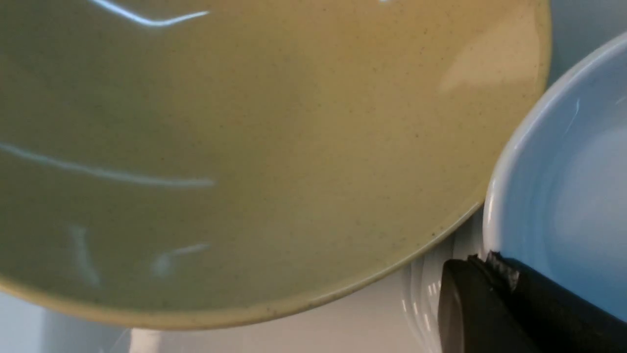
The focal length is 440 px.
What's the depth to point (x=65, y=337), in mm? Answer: ~251 millimetres
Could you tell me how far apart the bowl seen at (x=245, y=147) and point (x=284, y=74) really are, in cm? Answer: ~4.3 centimetres
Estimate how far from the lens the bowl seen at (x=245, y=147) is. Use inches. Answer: ~8.0 inches
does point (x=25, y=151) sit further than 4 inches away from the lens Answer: yes
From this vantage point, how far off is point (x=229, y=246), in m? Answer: ~0.153 metres
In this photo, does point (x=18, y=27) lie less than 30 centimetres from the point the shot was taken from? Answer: yes
